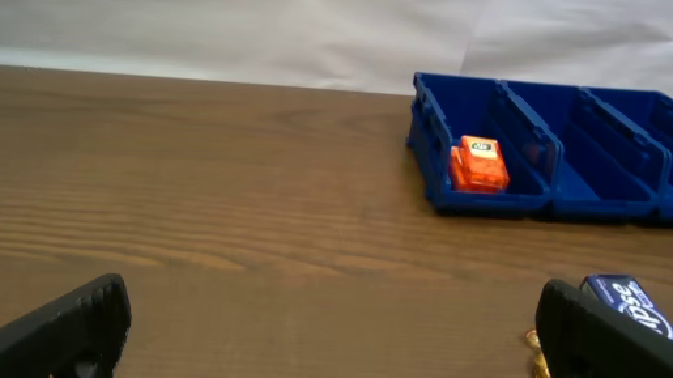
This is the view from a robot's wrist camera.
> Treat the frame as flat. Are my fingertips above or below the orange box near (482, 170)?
below
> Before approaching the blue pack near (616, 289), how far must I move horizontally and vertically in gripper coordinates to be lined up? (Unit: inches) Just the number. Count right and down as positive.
7.8, 5.9
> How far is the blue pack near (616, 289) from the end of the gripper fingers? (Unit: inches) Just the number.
11.7
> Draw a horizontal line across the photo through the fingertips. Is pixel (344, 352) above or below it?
below
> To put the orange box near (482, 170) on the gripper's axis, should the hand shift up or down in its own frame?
down
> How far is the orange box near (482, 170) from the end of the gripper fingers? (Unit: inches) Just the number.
12.8
